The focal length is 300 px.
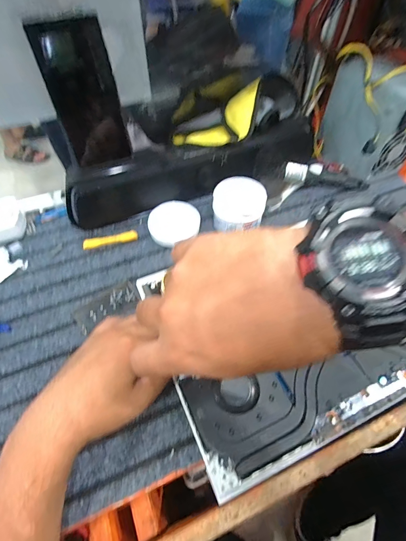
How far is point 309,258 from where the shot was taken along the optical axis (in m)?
0.114

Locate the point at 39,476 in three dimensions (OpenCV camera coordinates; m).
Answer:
(-0.112, 0.141, 0.204)

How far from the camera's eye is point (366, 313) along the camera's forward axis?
0.343ft

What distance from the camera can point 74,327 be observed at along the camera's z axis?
371 millimetres

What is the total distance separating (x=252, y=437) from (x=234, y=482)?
0.132 ft

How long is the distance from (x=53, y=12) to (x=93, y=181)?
18.8cm

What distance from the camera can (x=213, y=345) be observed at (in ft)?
0.483

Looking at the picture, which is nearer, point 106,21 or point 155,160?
point 106,21

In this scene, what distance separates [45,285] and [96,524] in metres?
0.280

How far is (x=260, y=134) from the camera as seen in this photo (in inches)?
18.58

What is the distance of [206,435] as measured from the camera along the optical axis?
28.2 centimetres

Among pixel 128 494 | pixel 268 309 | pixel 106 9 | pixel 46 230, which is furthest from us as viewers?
pixel 46 230

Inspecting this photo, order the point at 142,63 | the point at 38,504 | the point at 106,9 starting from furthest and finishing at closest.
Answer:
the point at 142,63 → the point at 106,9 → the point at 38,504

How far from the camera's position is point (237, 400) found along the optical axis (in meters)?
0.299

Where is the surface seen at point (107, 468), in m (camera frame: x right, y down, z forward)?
(-0.091, 0.189, 0.286)

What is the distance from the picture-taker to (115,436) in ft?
0.994

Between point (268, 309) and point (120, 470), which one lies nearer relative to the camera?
point (268, 309)

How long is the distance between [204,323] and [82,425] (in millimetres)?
147

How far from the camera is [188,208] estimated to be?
0.469 m

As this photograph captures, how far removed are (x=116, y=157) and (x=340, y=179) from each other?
36.5 cm

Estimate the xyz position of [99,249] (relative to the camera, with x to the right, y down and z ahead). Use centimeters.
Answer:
(-15.5, -3.2, 44.8)

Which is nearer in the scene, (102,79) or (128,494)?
(128,494)

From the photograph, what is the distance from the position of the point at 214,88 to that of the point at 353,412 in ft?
1.768
